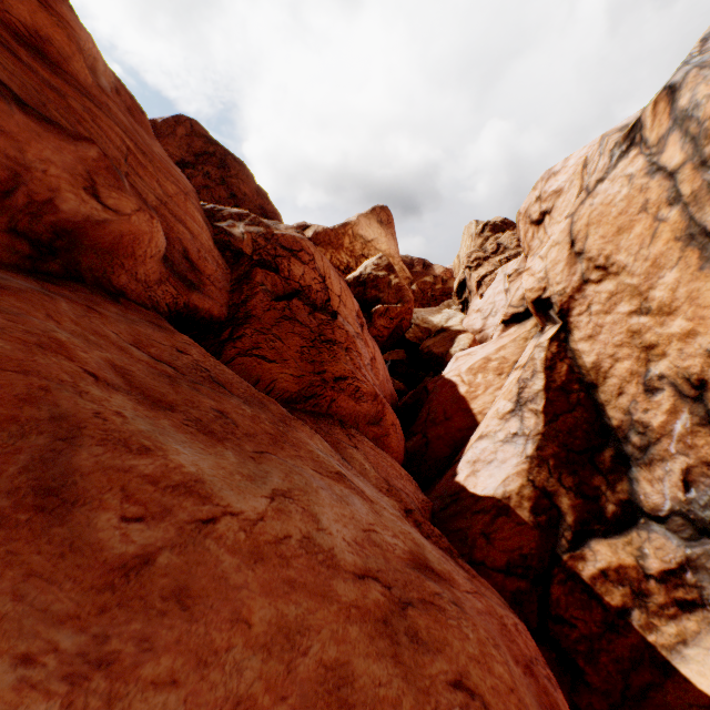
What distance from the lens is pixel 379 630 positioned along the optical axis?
15.2ft

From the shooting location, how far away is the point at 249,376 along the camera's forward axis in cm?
1376

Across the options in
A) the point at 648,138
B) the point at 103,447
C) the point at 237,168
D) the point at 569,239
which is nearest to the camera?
the point at 103,447

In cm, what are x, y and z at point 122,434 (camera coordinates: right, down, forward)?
(-312, 106, 477)

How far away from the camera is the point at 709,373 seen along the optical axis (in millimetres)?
9617

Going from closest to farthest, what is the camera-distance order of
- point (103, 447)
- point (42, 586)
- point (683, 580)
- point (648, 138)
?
1. point (42, 586)
2. point (103, 447)
3. point (683, 580)
4. point (648, 138)

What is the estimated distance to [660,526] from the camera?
10.9 metres

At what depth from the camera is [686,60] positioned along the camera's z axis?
1070cm

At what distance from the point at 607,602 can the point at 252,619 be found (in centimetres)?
1114

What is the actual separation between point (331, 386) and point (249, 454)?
8732mm

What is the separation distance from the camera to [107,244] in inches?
403

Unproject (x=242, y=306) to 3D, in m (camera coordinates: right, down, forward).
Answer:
(-5.34, -2.29, 16.83)

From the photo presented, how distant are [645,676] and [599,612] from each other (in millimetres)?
1398

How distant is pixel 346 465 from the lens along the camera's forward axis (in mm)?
9703

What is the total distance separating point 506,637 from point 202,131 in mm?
47215

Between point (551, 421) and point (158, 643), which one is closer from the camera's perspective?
point (158, 643)

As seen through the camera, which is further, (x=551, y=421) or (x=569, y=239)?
(x=569, y=239)

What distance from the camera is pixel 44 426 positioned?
170 inches

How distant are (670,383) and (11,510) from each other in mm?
14660

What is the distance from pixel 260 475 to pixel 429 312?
146 feet

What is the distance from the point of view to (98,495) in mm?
3928

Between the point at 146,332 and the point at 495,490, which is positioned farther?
the point at 495,490

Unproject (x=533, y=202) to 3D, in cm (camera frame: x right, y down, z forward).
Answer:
(918, -787, 1831)
